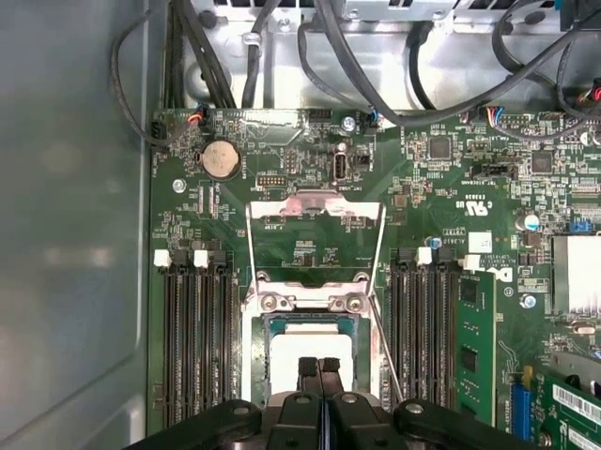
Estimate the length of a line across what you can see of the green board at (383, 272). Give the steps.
True size ≈ 22.4 cm
Opposite edges: (149, 270), (551, 275)
Size in the image = √((551 - 149)² + (275 - 270)²) = 402 px
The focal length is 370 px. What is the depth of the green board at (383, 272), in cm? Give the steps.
Distance from the camera = focal length × true size / size in the image = 370 × 22.4 / 402 = 20.6 cm
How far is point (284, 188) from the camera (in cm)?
20.8
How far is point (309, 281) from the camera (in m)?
0.207
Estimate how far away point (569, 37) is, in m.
0.188
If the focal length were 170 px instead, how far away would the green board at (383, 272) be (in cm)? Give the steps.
Distance from the camera = focal length × true size / size in the image = 170 × 22.4 / 402 = 9.5 cm
